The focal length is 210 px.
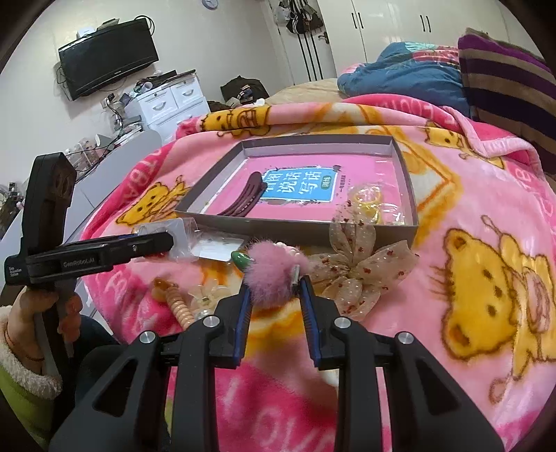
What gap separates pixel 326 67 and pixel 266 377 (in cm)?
339.3

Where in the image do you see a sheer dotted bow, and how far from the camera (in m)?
(354, 271), 0.161 m

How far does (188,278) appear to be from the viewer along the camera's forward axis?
235 mm

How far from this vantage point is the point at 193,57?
1436mm

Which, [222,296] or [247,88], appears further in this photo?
[247,88]

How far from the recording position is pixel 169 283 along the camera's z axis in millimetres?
219

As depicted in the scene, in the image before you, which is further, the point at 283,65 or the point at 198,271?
the point at 283,65

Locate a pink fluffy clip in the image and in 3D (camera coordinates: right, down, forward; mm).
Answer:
(273,275), at (-2, 25, 116)

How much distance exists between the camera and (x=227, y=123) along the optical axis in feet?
1.69

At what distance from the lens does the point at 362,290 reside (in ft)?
0.50

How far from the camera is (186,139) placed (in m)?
0.49

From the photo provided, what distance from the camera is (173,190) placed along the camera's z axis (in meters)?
0.43

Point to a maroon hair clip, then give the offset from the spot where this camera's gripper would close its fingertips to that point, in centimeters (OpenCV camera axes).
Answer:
[243, 198], offset (-4.9, -8.1, 17.6)

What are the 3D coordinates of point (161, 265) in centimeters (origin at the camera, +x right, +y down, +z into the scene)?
(-16.0, 5.0, 26.0)

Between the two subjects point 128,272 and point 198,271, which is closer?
point 198,271

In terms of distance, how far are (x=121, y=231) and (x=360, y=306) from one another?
0.43 metres

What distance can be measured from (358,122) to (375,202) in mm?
301

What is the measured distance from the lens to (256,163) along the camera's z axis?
0.40 meters

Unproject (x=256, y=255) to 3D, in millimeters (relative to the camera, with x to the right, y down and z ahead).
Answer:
(-12, 15, 122)

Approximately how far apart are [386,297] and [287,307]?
0.09 metres

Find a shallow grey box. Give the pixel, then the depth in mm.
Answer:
(313,228), 204 mm

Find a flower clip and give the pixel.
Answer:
(207, 296)
